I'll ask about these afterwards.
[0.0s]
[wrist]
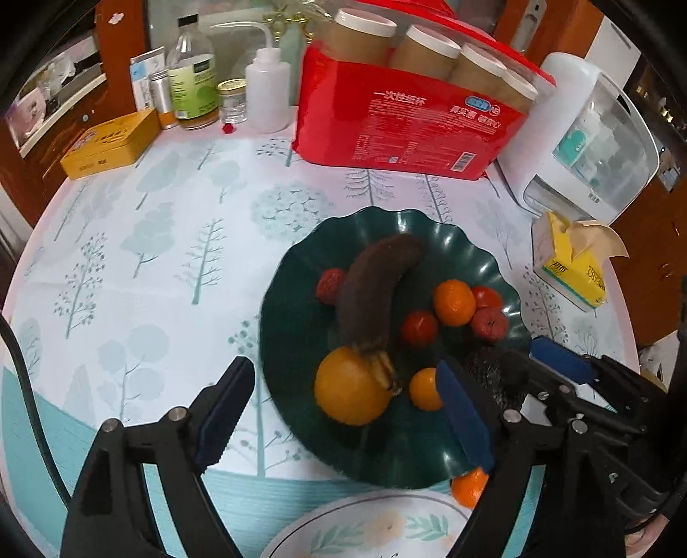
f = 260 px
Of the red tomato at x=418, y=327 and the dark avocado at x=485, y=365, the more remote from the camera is the red tomato.
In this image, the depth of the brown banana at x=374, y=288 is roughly 160 mm.
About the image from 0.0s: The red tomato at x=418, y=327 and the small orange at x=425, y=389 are 47 mm apart.
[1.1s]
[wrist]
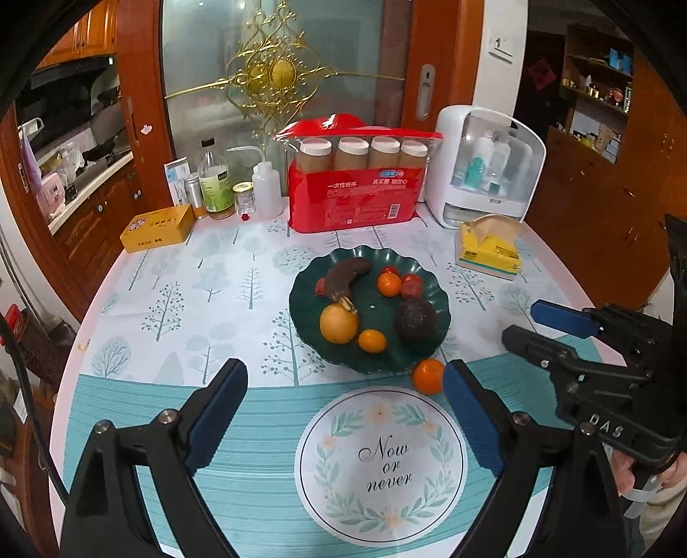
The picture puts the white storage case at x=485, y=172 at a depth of 509 mm.
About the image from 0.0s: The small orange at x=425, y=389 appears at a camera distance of 167 mm.
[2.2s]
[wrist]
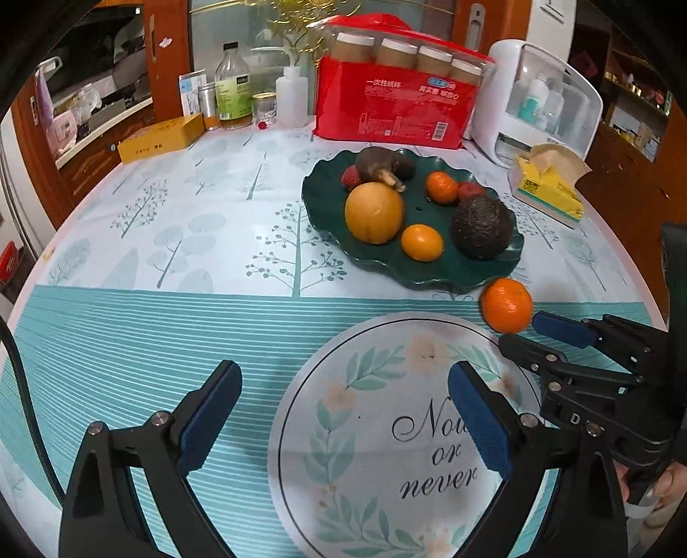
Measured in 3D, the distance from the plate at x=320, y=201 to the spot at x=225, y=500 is 255 mm.
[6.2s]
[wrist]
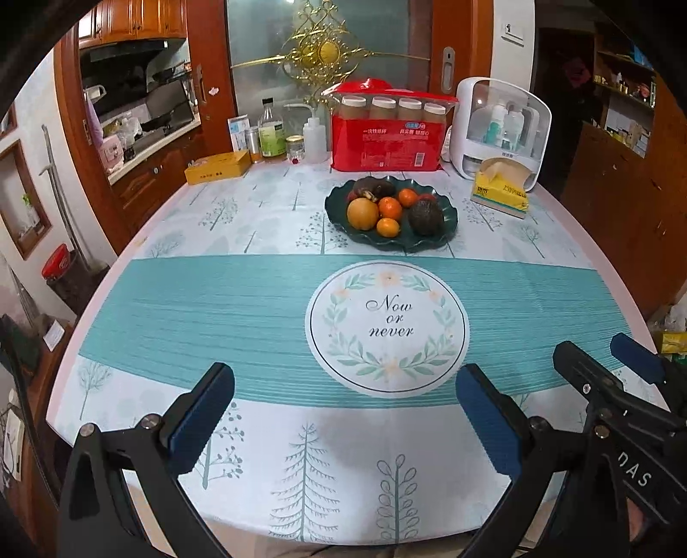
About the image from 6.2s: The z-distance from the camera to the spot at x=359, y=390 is 257 mm.
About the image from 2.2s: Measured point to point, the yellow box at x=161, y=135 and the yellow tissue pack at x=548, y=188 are 690 mm apart.
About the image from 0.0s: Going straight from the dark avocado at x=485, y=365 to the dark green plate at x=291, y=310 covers 148 mm.
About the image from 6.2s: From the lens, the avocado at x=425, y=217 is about 386 mm away.
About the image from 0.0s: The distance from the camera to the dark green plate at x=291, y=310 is 196 mm.
